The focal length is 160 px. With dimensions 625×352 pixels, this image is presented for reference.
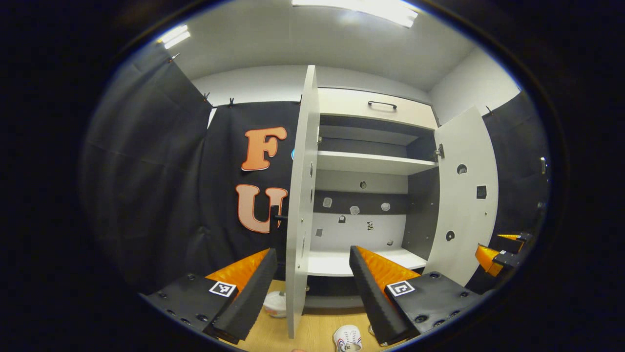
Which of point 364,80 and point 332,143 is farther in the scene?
point 364,80

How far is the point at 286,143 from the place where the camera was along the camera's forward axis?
2.979 ft

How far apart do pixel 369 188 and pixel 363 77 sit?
1551 millimetres

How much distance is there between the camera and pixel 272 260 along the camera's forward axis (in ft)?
0.45

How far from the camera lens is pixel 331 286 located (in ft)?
1.85

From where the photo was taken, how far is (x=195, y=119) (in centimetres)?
73.0

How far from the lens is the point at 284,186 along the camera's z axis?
882mm

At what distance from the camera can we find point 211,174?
84.0 centimetres

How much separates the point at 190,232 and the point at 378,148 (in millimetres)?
1167

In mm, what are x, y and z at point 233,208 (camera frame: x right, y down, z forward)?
(-474, 213, 845)

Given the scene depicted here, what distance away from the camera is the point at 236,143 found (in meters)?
0.90

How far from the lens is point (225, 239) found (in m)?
0.80

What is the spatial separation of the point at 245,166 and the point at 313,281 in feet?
2.63

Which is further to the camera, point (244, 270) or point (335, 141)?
point (335, 141)

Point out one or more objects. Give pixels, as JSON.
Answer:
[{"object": "white shoe", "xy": [347, 338]}]

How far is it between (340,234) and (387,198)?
1.007 feet

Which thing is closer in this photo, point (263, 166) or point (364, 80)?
point (263, 166)

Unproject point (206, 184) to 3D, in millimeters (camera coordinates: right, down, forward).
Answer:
(-659, 47, 815)
